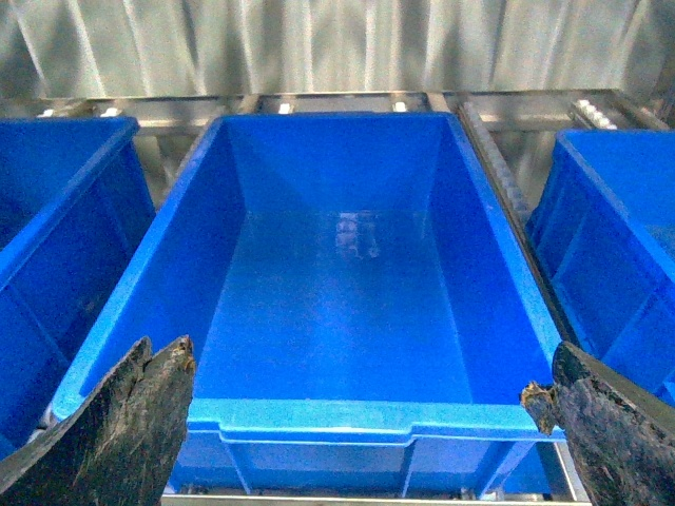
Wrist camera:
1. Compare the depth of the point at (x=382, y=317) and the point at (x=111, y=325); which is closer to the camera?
the point at (x=111, y=325)
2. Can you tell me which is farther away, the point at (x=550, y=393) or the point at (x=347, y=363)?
the point at (x=347, y=363)
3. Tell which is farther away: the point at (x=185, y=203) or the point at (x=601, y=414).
the point at (x=185, y=203)
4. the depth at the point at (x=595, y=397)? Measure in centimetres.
8.2 cm
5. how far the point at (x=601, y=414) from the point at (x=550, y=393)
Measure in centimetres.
1.5 cm
